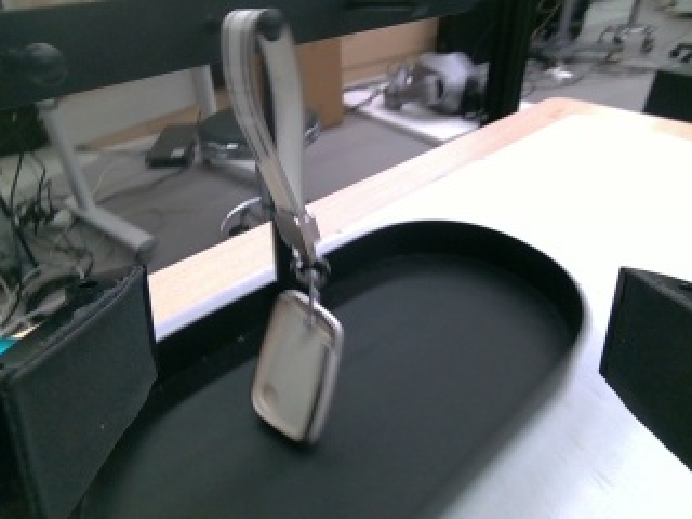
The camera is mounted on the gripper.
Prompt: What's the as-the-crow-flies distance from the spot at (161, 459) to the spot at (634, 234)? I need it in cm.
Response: Just about 37.2 cm.

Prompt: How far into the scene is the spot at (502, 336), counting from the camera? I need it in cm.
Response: Roughly 28.8 cm.

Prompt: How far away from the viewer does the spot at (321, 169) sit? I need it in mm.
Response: It's about 2069 mm away.

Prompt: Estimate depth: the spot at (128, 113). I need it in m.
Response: Depth: 1.637 m.

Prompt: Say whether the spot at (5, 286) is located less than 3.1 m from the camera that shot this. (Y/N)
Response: Y

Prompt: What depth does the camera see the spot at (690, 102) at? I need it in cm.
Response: It's about 187.6 cm away.

